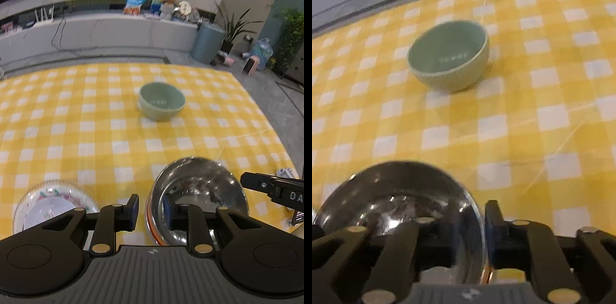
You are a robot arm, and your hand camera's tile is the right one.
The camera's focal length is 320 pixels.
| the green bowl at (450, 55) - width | 97 millimetres |
